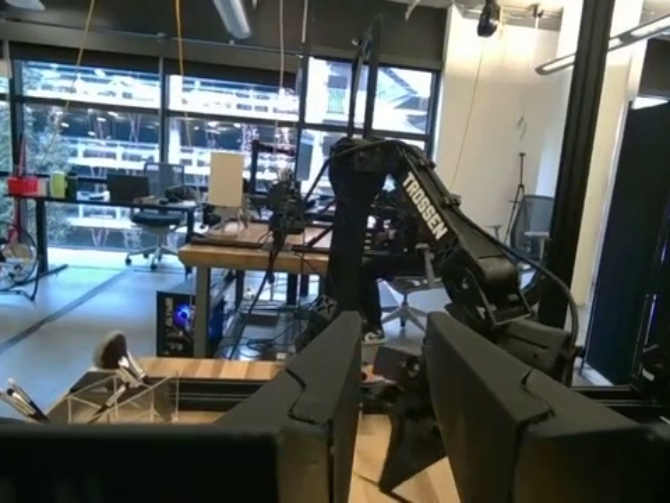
Operator: Figure out whether pixel [189, 62] or pixel [440, 389] is nearer the camera. Tell me briefly.
Robot: Looks like pixel [440, 389].
Operator: Figure out whether pixel [666, 291] or pixel [14, 39] is nearer the camera. Tell me briefly.
Robot: Looks like pixel [666, 291].
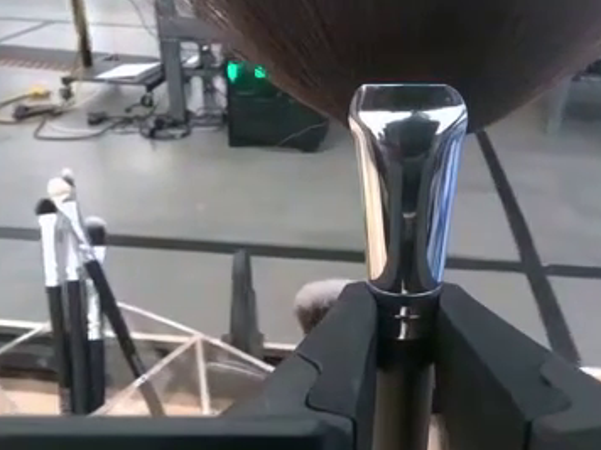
Operator: Figure out whether pixel [120, 85] or pixel [235, 83] is nearer the camera. Tell me briefly.
Robot: Looks like pixel [235, 83].
Operator: Figure out whether pixel [162, 130] or pixel [97, 171] is nearer the camera. Tell me briefly.
Robot: Looks like pixel [97, 171].
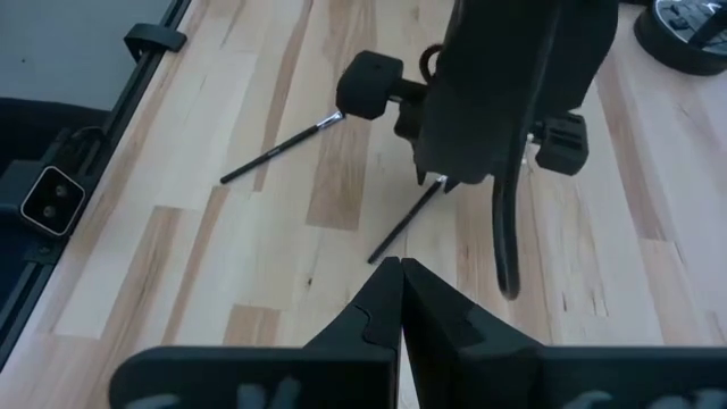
Operator: Figure out whether pixel [211, 285] or pixel [552, 83] is nearer the camera. Tell me briefly.
Robot: Looks like pixel [552, 83].
Operator: Figure out whether pixel [544, 143] or pixel [557, 242] is nearer the camera. Tell me briefly.
Robot: Looks like pixel [544, 143].
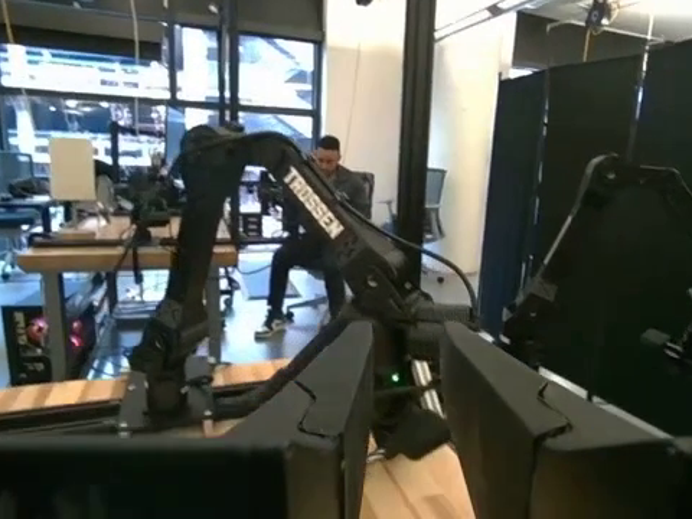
Operator: Figure out whether pixel [640, 82] or pixel [30, 199] is nearer the camera. Tell me briefly.
Robot: Looks like pixel [640, 82].
Operator: Figure out whether pixel [482, 143] or pixel [652, 101] is nearer the camera. Tell me briefly.
Robot: Looks like pixel [652, 101].
